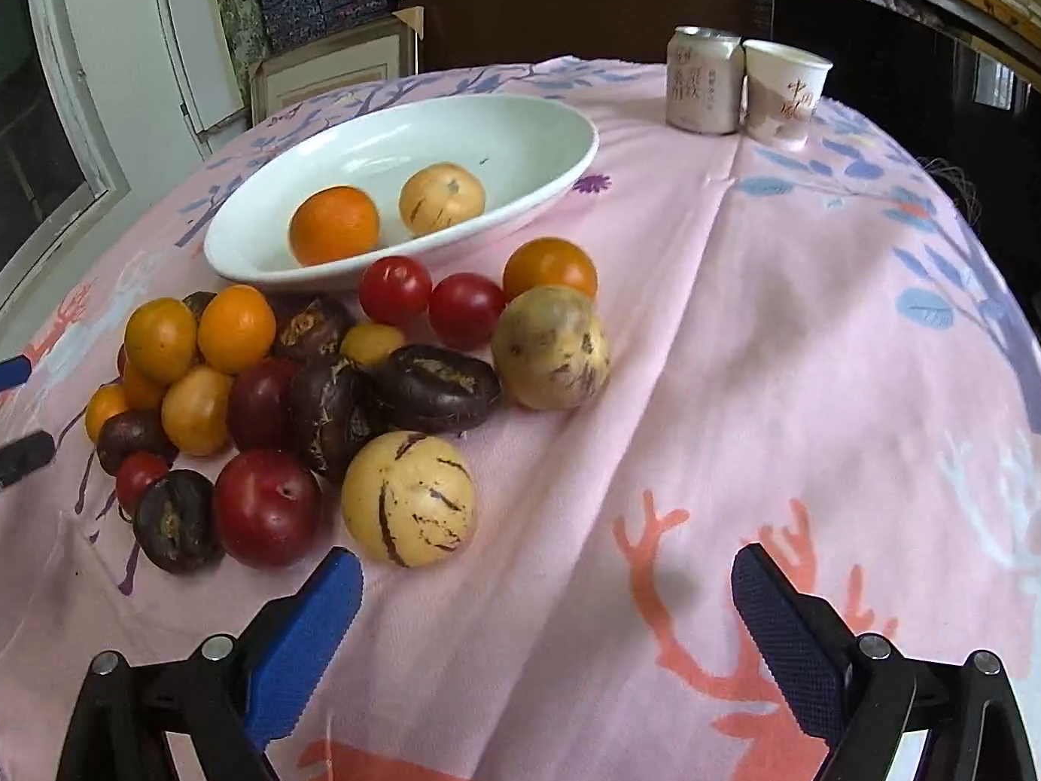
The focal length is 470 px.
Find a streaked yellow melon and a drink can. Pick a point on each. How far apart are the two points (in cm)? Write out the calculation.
Streaked yellow melon: at (409, 500), depth ≈ 11.7 cm
Drink can: at (702, 80), depth ≈ 27.4 cm
Difference across the image ≈ 32.3 cm
Depth difference = 27.4 − 11.7 = 15.7 cm
Distance = √(difference across the image² + depth difference²) = √(32.3² + 15.7²) = 35.9 cm
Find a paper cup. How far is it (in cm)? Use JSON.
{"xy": [785, 92], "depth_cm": 25.0}
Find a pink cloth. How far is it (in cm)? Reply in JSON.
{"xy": [810, 359], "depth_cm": 16.0}
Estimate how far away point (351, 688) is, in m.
0.11
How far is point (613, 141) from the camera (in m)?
0.30
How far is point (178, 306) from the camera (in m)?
0.14
